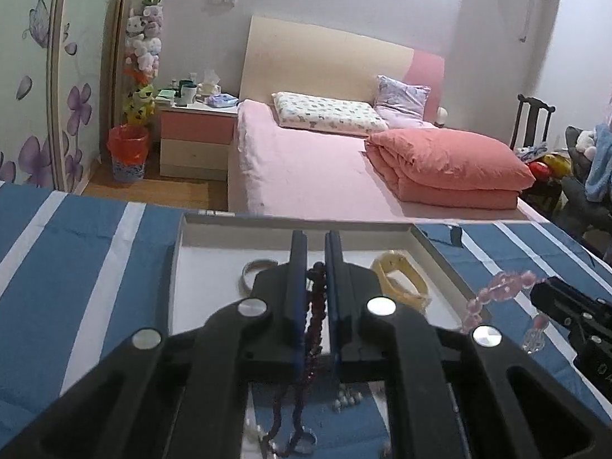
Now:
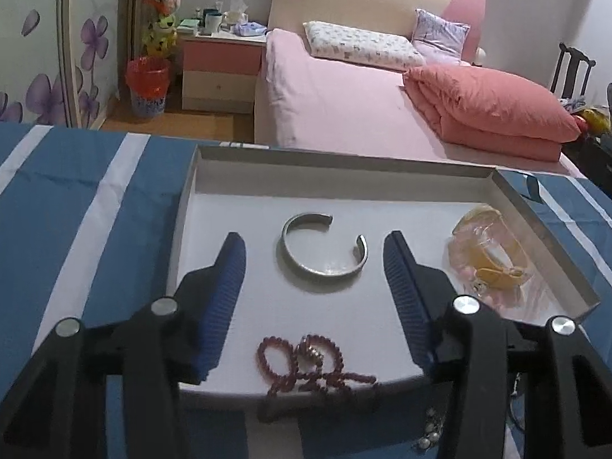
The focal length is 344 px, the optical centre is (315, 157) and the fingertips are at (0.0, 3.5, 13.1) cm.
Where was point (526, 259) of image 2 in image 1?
[427, 288]
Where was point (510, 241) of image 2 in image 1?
[414, 275]
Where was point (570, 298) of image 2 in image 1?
[469, 316]
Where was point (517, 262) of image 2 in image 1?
[420, 290]
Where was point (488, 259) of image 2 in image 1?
[391, 287]
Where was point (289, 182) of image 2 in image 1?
[257, 239]
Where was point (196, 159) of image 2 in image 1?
[182, 223]
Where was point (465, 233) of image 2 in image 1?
[377, 270]
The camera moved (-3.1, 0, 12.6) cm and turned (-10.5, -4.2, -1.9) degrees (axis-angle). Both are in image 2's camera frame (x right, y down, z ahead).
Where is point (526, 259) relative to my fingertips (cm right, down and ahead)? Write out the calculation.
In image 1: (427, 288)
Lens distortion: too large to triangulate
Depth ~ 24.8 cm
Right of the camera ~ 18.3 cm
Down from the camera ~ 8.9 cm
From the fingertips = (right, down, depth) - fingertips = (18.3, 8.9, 24.8) - (0.0, 3.5, 13.1) = (18.3, 5.4, 11.7) cm
Would closing now pinch that exact spot? no
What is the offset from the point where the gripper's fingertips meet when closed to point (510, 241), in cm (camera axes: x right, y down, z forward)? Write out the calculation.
In image 1: (414, 275)
Lens distortion: too large to triangulate
Depth ~ 26.4 cm
Right of the camera ~ 17.3 cm
Down from the camera ~ 7.5 cm
From the fingertips = (right, down, depth) - fingertips = (17.3, 7.5, 26.4) - (0.0, 3.5, 13.1) = (17.3, 4.0, 13.3) cm
Would closing now pinch that exact spot? no
